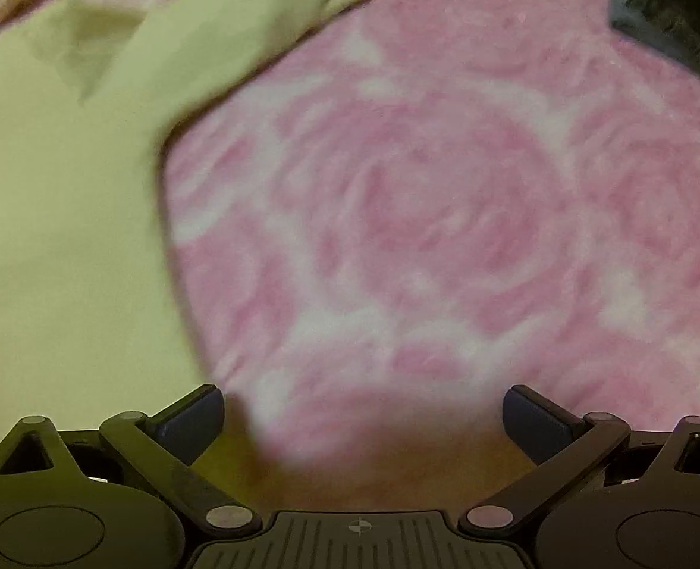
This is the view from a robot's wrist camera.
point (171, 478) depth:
6.8 centimeters
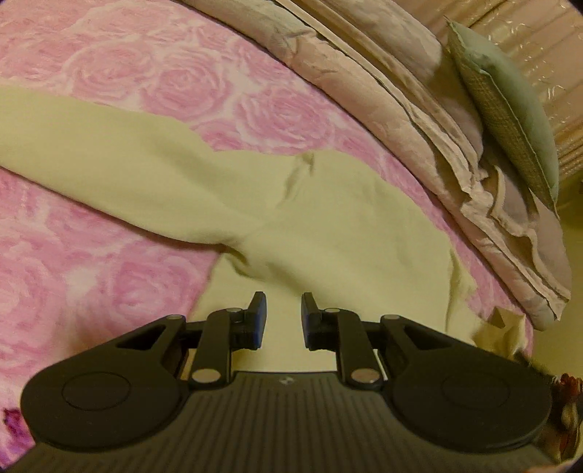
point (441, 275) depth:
34.7 centimeters
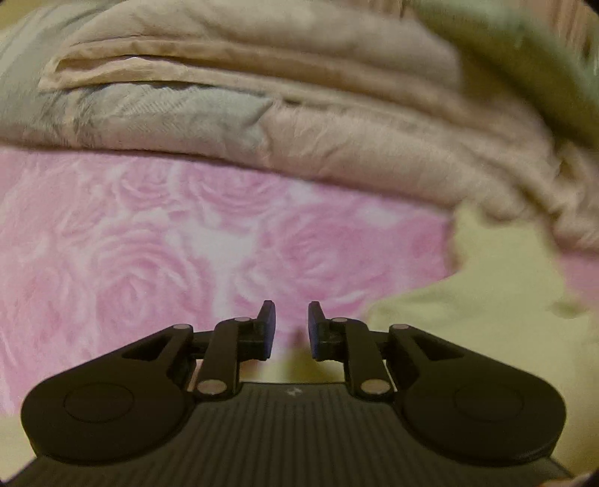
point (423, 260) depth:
23.0 centimeters
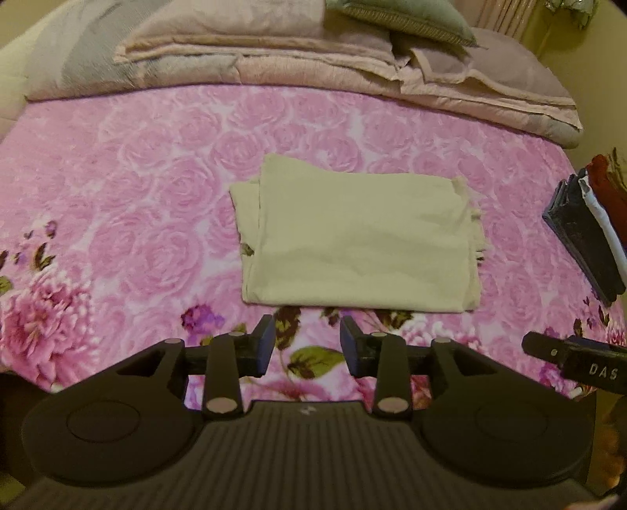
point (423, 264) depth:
42.3 centimeters
